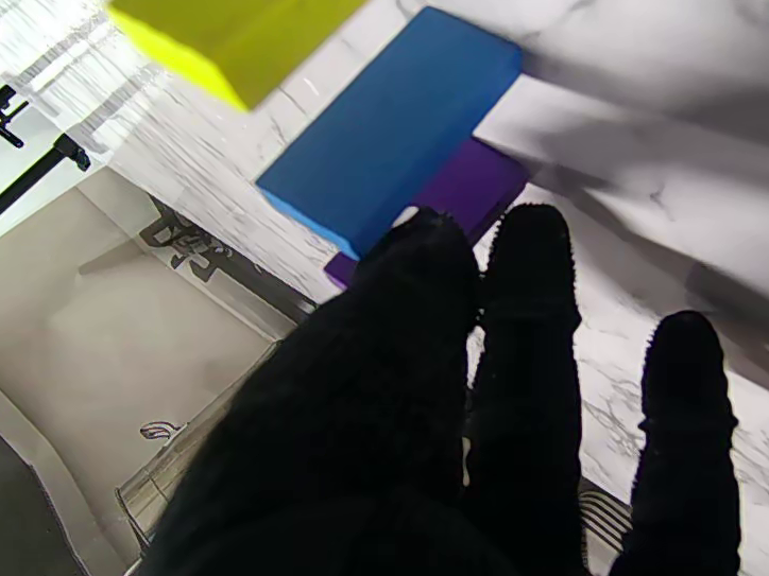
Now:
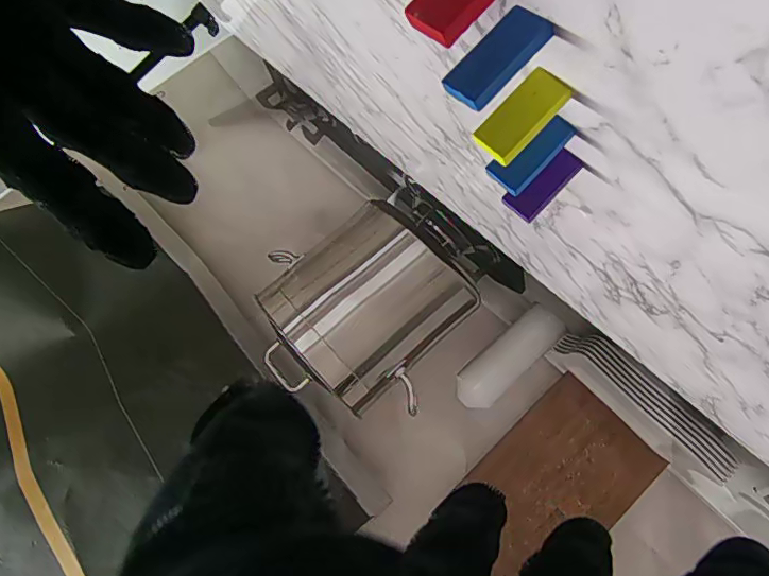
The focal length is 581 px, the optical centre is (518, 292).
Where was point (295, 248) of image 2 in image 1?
[176, 416]
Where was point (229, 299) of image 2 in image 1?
[82, 499]
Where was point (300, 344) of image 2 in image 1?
hidden
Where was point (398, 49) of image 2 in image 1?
hidden
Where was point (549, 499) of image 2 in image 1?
out of view
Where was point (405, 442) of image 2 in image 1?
out of view
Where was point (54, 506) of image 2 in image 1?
out of view
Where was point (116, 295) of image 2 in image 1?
out of view
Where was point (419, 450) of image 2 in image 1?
out of view
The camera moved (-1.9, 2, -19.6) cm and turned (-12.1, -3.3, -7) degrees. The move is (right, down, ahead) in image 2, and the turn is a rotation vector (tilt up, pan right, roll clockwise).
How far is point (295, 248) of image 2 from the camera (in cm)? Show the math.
Same point in image 1: (176, 416)
Lens distortion: small
Corrected for the turn = (176, 416) rotated by (12.1, 3.3, 7) degrees = (220, 251)
Shift in x = 220 − 295 = -75 px
Pixels from centre = 220 − 518 = -298 px
Depth = (focal length × move right − pixels from centre × move ahead) ÷ shift = (581 × (-1.9) − (-298) × (-19.6)) ÷ (-75) = (-1103.9 − 5840.8) ÷ (-75) = -6944.7 ÷ (-75) = 92.6 cm
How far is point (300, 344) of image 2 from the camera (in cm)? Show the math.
Same point in image 1: hidden, so can't triangulate
Estimated depth ≈ 82.0 cm
